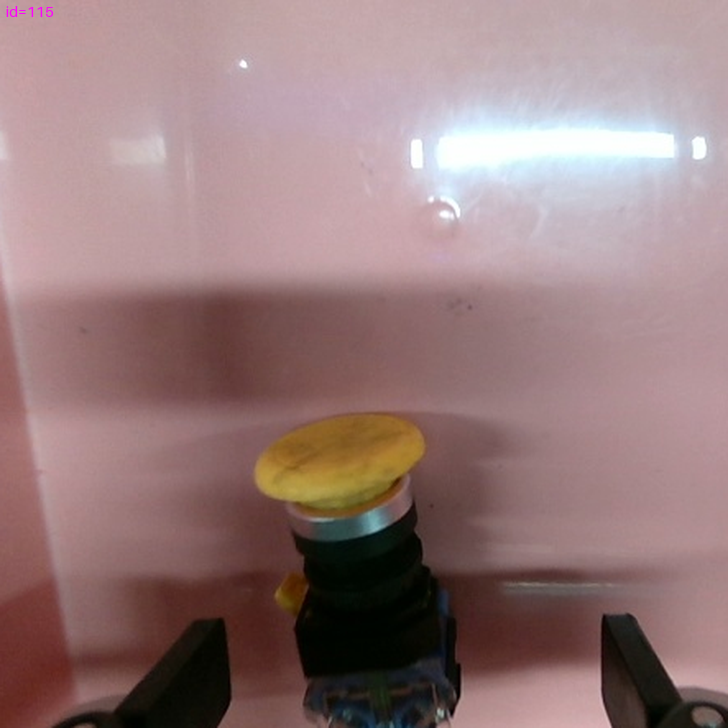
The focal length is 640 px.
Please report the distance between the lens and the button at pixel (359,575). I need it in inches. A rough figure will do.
~6 inches
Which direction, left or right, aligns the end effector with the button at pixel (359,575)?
left
